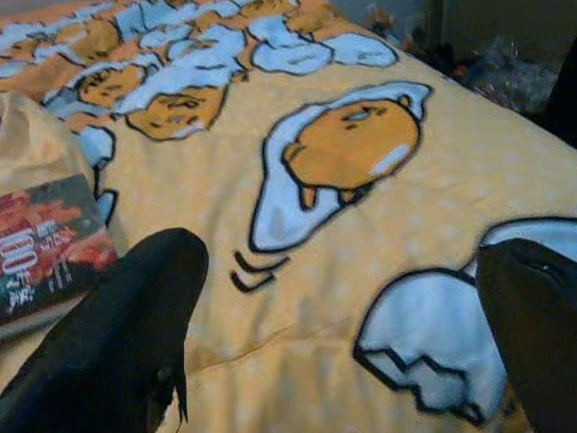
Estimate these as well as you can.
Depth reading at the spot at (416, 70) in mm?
501
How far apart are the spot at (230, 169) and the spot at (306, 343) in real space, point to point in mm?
183
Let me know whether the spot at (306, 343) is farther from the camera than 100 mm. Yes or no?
Yes.
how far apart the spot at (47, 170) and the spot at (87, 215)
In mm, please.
84
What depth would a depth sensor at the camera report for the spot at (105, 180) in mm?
437
